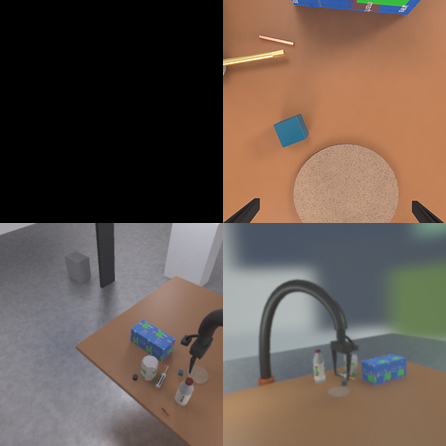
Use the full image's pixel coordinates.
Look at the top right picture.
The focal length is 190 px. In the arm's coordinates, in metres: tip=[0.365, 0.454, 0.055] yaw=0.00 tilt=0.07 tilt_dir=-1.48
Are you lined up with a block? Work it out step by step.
Block: pixel (291, 130)
Going straight down, the gripper lands at: (335, 169)
Error right in the image ≈ -0.038 m
Error up in the image ≈ 0.041 m
Image right, in the arm's axes = (cos(yaw), sin(yaw)) = (cos(0.00), sin(0.00)) = (1.000, 0.000)
Image up, in the arm's axes = (-sin(yaw), cos(yaw)) = (0.000, 1.000)
Move = error right × image right + error up × image up = -0.038 × (1.000, 0.000) + 0.041 × (0.000, 1.000) = (-0.038, 0.041) m
Target = tip + move = (0.365, 0.454) + (-0.038, 0.041) = (0.327, 0.495) m
Length of the move = √((-0.038)² + 0.041²) = 0.056 m
Lined up (within 0.02 m)? 0.056 ≥ 0.02, so no
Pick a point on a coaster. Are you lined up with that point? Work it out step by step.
Coaster: pixel (345, 186)
Going straight down, the gripper lands at: (335, 169)
Error right in the image ≈ 0.010 m
Error up in the image ≈ -0.018 m
Image right, in the arm's axes = (cos(yaw), sin(yaw)) = (cos(0.00), sin(0.00)) = (1.000, 0.000)
Image up, in the arm's axes = (-sin(yaw), cos(yaw)) = (0.000, 1.000)
Move = error right × image right + error up × image up = 0.010 × (1.000, 0.000) + (-0.018) × (0.000, 1.000) = (0.010, -0.018) m
Target = tip + move = (0.365, 0.454) + (0.010, -0.018) = (0.375, 0.436) m
Length of the move = √(0.010² + (-0.018)²) = 0.021 m
Lined up (within 0.02 m)? 0.021 ≥ 0.02, so no
